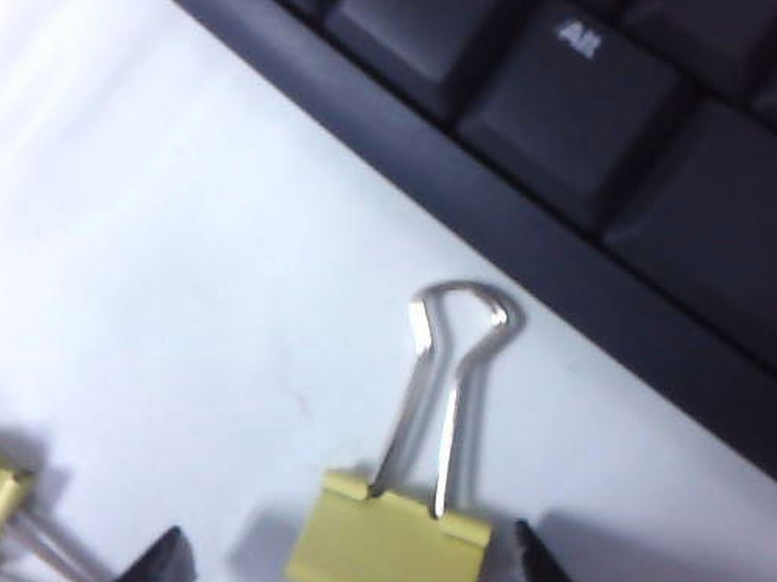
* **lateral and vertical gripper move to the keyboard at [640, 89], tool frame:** Right by 3.5 cm; up by 5.4 cm.
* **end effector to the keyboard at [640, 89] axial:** 2.3 cm.
